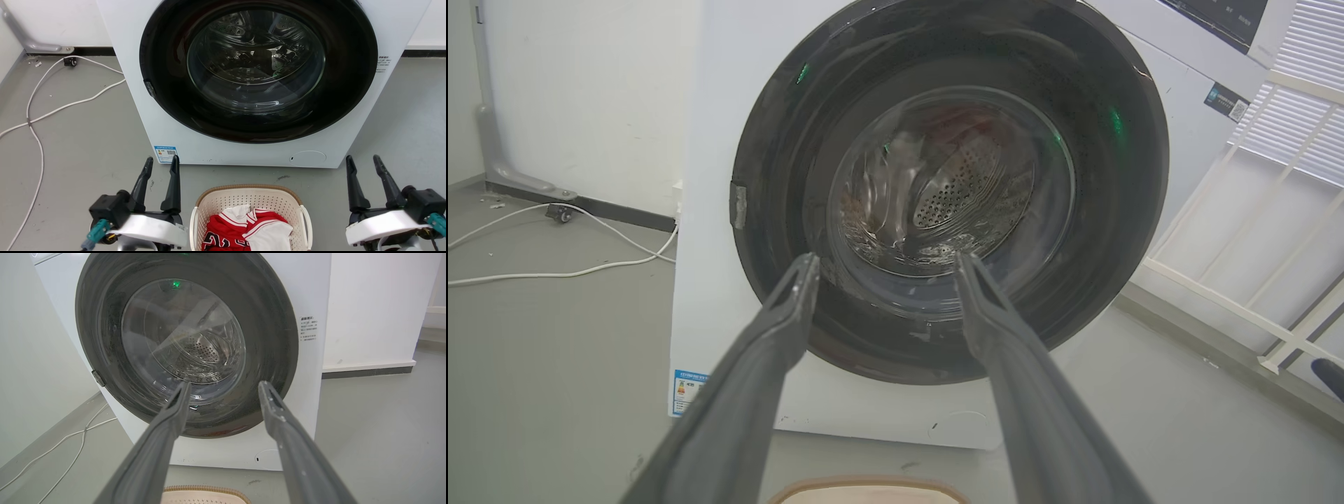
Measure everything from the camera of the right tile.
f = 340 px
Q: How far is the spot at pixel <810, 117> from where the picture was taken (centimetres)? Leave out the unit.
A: 33.6
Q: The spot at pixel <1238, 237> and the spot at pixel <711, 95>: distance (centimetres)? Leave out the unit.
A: 279.2
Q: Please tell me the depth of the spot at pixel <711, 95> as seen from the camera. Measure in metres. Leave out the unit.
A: 0.328
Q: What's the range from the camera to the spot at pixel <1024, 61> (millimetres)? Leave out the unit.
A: 339
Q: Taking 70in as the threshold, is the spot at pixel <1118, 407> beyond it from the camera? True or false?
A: False.
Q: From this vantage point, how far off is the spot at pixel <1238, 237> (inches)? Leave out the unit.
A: 77.9
